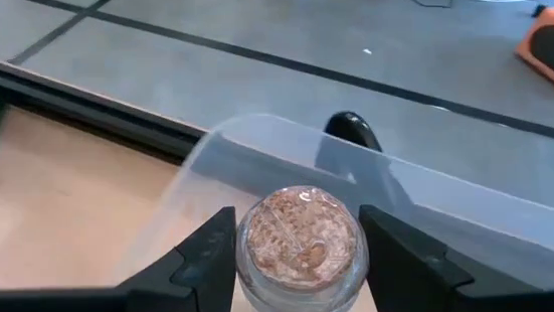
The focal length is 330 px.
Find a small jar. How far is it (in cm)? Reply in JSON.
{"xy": [302, 250], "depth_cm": 8.4}
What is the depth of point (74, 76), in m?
1.565
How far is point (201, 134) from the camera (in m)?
0.216
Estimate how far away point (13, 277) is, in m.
0.172
